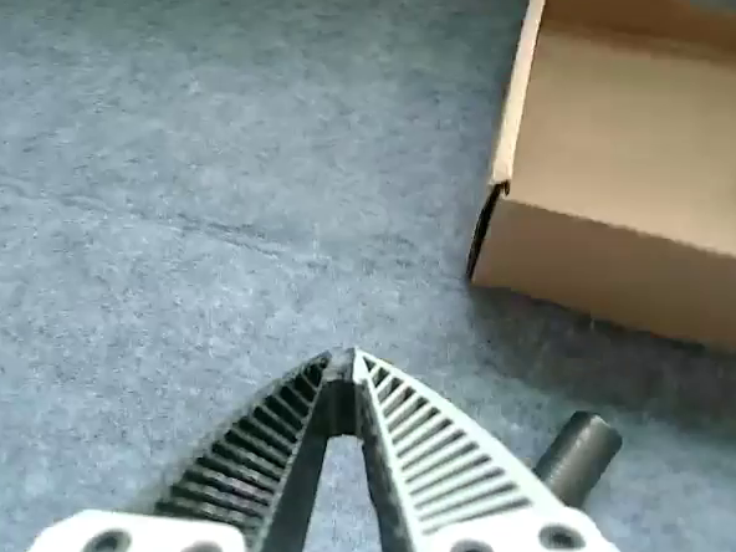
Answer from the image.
nearer the camera? pixel (700, 423) or pixel (276, 210)
pixel (700, 423)
Measured from the camera, is pixel (117, 494) farther than pixel (546, 67)?
No
Given 400 mm, is the loose sleeve near (578, 451) nearer the camera than that?
Yes
From the camera, how far is pixel (321, 322) in mm?
200
